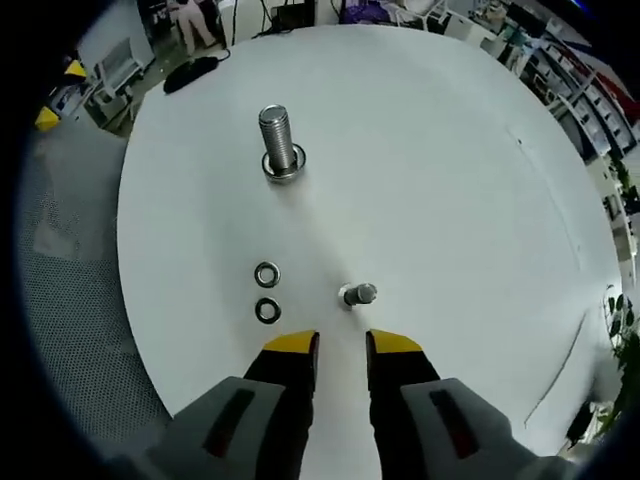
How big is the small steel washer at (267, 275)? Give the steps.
Real span ~ 1.8 cm
Opposite edges: (267, 262), (267, 287)
Span in the image = 287 - 262 = 25 px
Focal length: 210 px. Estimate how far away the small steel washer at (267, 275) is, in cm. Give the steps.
Distance = focal length * real span / span in the image = 210 * 1.8 / 25 = 15.1 cm
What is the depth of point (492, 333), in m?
0.14
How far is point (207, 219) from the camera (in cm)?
15.8
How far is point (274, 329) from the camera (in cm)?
13.6
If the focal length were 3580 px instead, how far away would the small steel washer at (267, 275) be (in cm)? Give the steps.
Distance = focal length * real span / span in the image = 3580 * 1.8 / 25 = 257.8 cm
